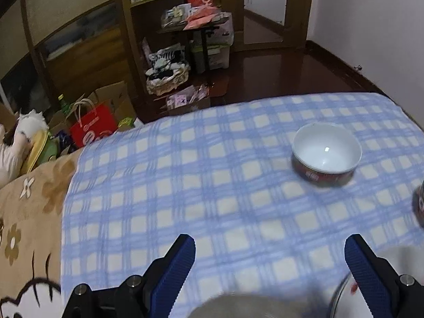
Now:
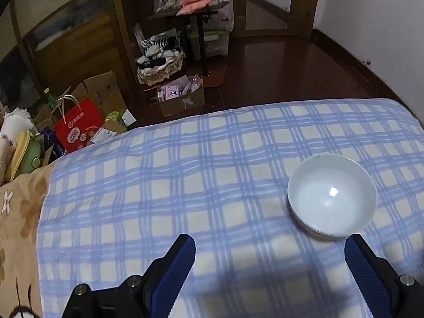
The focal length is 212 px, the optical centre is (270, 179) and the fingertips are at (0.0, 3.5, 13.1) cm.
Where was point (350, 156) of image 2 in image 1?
[339, 126]
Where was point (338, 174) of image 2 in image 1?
[330, 138]
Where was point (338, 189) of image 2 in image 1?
[331, 150]
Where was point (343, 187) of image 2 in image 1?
[333, 148]
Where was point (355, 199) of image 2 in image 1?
[345, 156]
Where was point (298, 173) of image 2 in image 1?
[297, 139]
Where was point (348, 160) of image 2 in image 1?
[338, 128]
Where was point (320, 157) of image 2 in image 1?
[315, 125]
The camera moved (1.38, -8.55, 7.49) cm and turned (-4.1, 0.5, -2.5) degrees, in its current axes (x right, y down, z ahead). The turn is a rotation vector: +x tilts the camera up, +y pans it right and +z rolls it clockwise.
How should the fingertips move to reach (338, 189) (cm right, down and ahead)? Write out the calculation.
Match in image 1: (331, 150)
Lens distortion: small
Without the rotation = (331, 150) rotated by (4.1, -0.5, 2.5) degrees = (331, 137)
Shift in y = 137 - 189 = -52 px
Pixels from centre = 137 - 179 = -42 px
Depth = (focal length · move down - pixels from centre · move ahead) / shift = (212 · (-8.55) - (-42) · 7.49) / (-52) = (-1812.6 - (-314.58)) / (-52) = -1498.02 / (-52) = 28.8 cm
Right of the camera ≈ 9.6 cm
Down from the camera ≈ 1.5 cm
Offset = (right, down, depth) - fingertips = (9.6, 1.5, 28.8) - (0.0, 3.5, 13.1) = (9.6, -2.0, 15.7) cm
Between the fingers? no
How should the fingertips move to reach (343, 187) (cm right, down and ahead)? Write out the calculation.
Match in image 1: (333, 148)
Lens distortion: small
Without the rotation = (333, 148) rotated by (4.1, -0.5, 2.5) degrees = (333, 135)
Shift in y = 135 - 187 = -52 px
Pixels from centre = 135 - 179 = -44 px
Depth = (focal length · move down - pixels from centre · move ahead) / shift = (212 · (-8.55) - (-44) · 7.49) / (-52) = (-1812.6 - (-329.56)) / (-52) = -1483.04 / (-52) = 28.5 cm
Right of the camera ≈ 10.3 cm
Down from the camera ≈ 1.2 cm
Offset = (right, down, depth) - fingertips = (10.3, 1.2, 28.5) - (0.0, 3.5, 13.1) = (10.3, -2.3, 15.4) cm
Between the fingers? no
